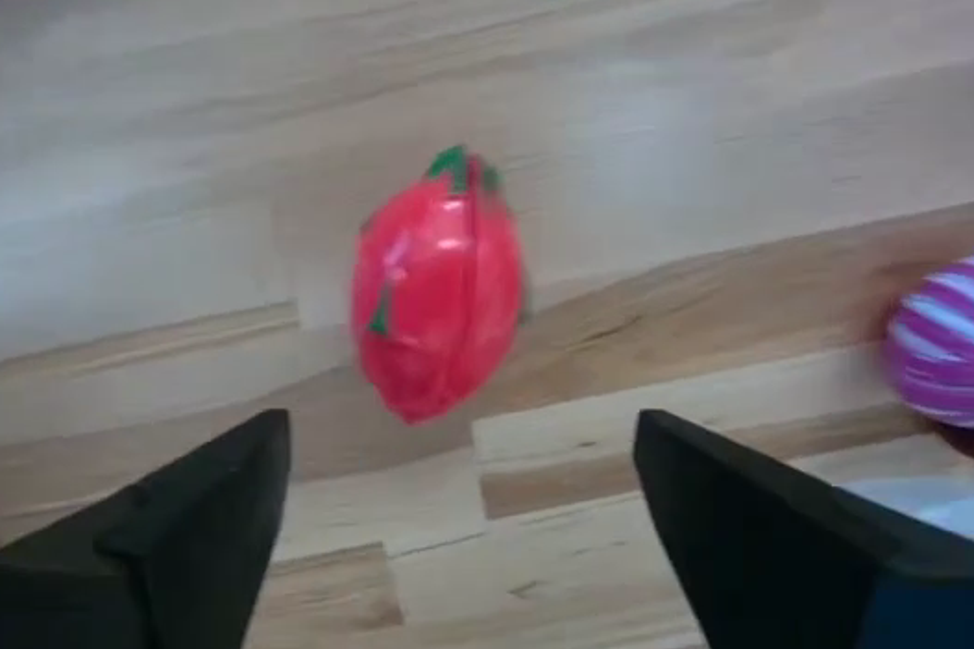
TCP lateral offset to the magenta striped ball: 14.9 cm to the right
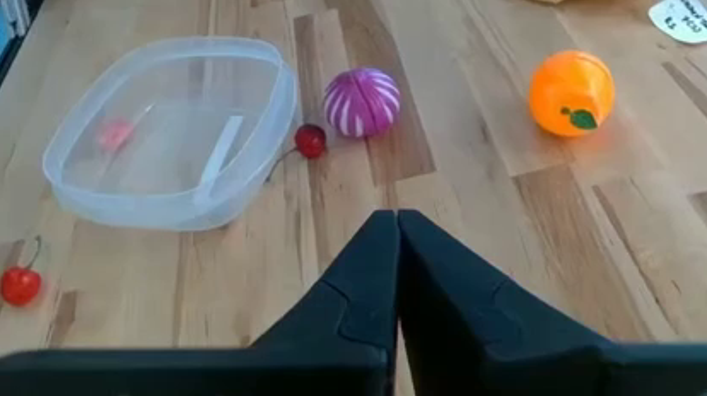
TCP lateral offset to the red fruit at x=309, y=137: 3.9 cm to the left
